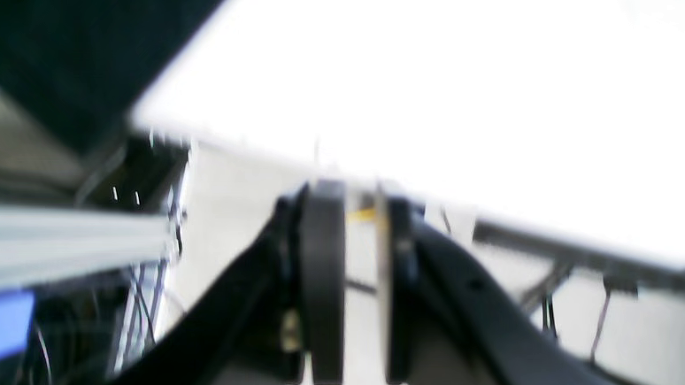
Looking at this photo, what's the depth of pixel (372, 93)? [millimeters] That's 176 millimeters.
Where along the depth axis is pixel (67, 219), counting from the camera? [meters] Depth: 0.461 meters.
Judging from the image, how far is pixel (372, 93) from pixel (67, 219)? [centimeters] Somewhere around 39.5 centimeters.
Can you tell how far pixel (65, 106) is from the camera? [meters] It's about 0.162 meters away.
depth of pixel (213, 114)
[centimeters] Looks like 16.9 centimeters.
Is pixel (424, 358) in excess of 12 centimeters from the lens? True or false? false
